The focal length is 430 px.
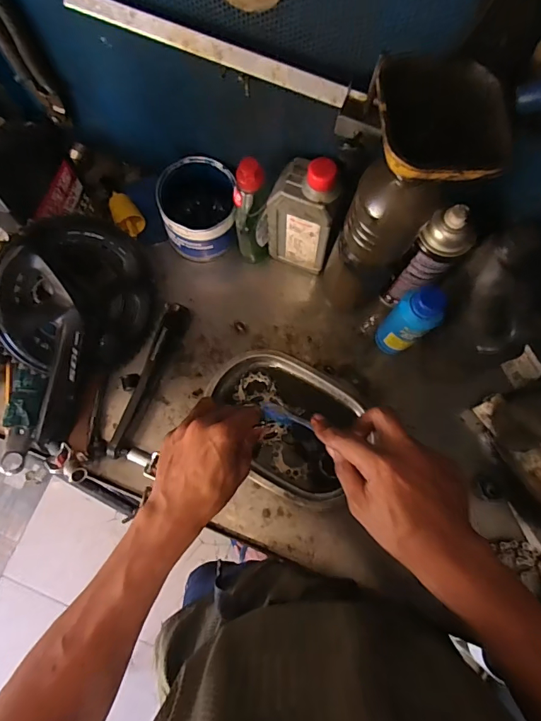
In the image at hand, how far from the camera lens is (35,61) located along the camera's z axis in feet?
1.645

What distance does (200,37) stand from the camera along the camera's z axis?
0.382m

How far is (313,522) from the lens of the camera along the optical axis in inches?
20.77

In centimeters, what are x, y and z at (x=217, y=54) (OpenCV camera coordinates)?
(-4.8, -27.6, 38.8)

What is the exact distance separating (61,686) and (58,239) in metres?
0.418

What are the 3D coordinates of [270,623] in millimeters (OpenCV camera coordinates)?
(0, 233, 381)

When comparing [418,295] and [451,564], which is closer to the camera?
[451,564]

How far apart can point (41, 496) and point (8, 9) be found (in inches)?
50.65

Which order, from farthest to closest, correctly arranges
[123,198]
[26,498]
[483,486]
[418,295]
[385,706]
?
[26,498]
[123,198]
[483,486]
[418,295]
[385,706]

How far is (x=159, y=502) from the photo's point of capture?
1.258 ft

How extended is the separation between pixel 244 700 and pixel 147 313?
43.2 centimetres

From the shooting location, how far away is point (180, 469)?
392 millimetres

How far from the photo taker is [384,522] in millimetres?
338

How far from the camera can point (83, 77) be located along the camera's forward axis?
0.519 meters

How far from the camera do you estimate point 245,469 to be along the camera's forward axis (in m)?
0.412

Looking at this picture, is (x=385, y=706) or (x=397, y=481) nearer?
(x=385, y=706)

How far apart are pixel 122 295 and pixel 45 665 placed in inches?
15.20

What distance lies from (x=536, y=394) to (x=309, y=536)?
326 millimetres

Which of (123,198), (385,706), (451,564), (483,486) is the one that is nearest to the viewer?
(385,706)

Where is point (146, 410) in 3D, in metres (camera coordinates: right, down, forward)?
(-0.161, 0.065, 0.559)

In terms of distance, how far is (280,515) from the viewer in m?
0.528

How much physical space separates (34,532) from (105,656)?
1211 millimetres

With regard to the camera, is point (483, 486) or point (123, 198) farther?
point (123, 198)
